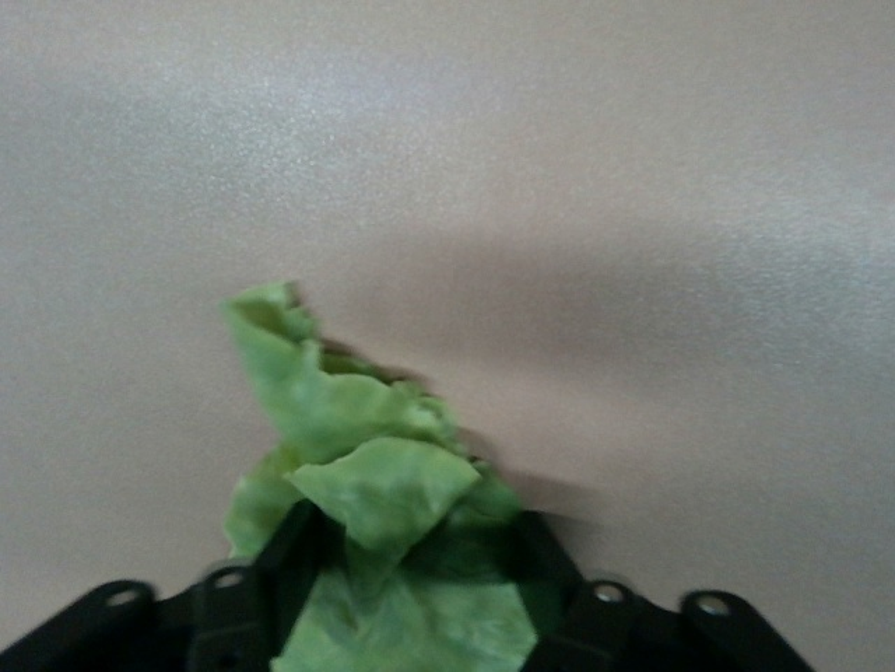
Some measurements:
(1) wrist camera vertical offset from the gripper axis to the lettuce
A rough figure will do.
Solution: 3 centimeters up
(2) the depth at the lettuce? A rough figure will do.
Solution: about 13 centimeters
(3) Q: lateral offset of the lettuce from the end effector's fingertips. A rough figure will do.
Solution: 1 centimeter to the left
